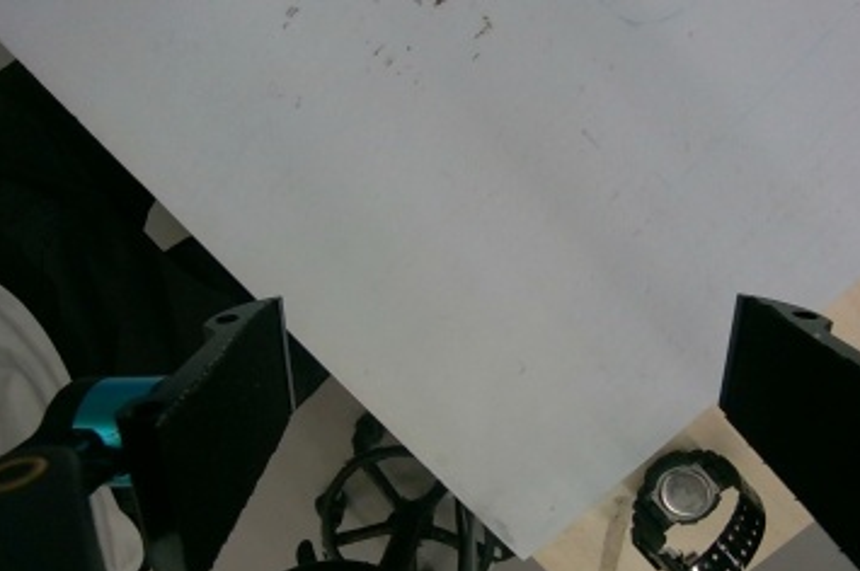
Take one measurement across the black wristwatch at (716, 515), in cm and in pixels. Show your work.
True size ≈ 8.0 cm
Opposite edges: (633, 515), (764, 515)
Apparent size = 764 − 633 = 131 px
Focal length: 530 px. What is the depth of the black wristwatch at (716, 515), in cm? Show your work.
Distance = focal length × true size ÷ apparent size = 530 × 8.0 ÷ 131 = 32.4 cm
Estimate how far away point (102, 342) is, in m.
0.40
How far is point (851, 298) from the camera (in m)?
0.34
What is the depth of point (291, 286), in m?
0.37
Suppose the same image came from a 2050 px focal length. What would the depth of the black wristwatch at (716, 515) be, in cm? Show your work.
Distance = focal length × true size ÷ apparent size = 2050 × 8.0 ÷ 131 = 125.2 cm
